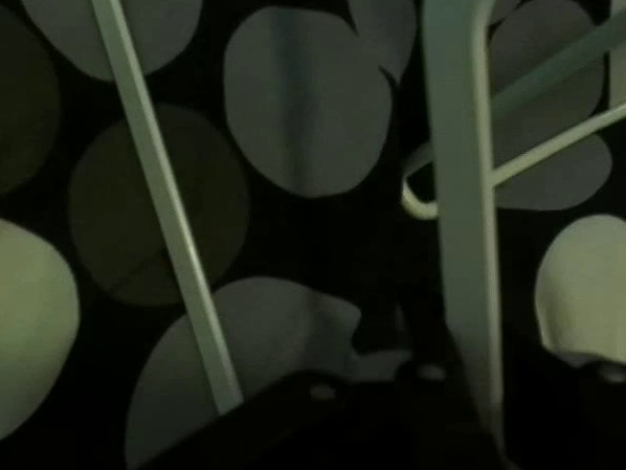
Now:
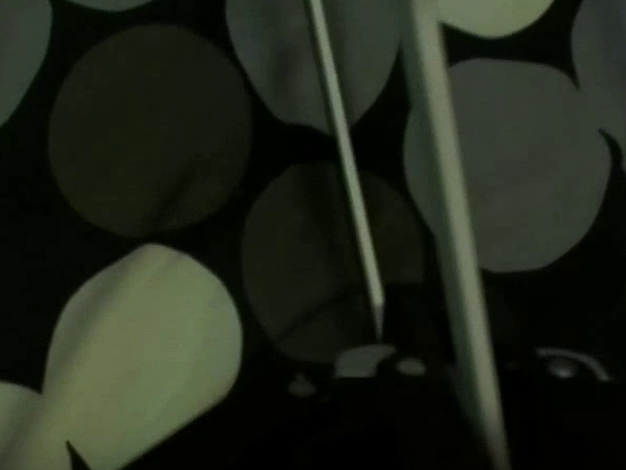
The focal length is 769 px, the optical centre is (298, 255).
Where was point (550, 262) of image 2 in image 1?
[338, 191]
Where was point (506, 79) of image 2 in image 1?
[287, 27]
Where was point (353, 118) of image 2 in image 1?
[155, 74]
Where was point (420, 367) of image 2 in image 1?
on the gripper
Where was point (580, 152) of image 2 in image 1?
[354, 92]
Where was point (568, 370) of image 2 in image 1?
on the gripper
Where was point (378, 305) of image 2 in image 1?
[200, 247]
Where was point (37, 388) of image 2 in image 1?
out of view
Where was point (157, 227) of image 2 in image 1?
out of view
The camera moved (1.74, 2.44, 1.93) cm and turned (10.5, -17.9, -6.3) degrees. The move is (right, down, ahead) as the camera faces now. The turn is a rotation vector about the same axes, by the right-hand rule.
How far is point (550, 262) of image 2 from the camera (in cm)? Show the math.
Same point in image 1: (338, 191)
Lens distortion: small
Without the rotation = (338, 191) rotated by (-10.5, 17.9, 6.3) degrees = (591, 353)
Disparity in y = 353 - 262 = 91 px
Pixels from centre = 353 - 255 = 98 px
Depth = (focal length * move down - pixels from centre * move ahead) / disparity = (769 * 2.44 - 98 * 1.93) / 91 = (1876.36 - 189.14) / 91 = 1687.22 / 91 = 18.5 cm
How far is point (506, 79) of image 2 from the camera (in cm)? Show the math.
Same point in image 1: (287, 27)
Lens distortion: small
Without the rotation = (287, 27) rotated by (-10.5, 17.9, 6.3) degrees = (548, 181)
Disparity in y = 181 - 79 = 102 px
Pixels from centre = 181 - 255 = -74 px
Depth = (focal length * move down - pixels from centre * move ahead) / disparity = (769 * 2.44 - (-74) * 1.93) / 102 = (1876.36 - (-142.82)) / 102 = 2019.18 / 102 = 19.8 cm
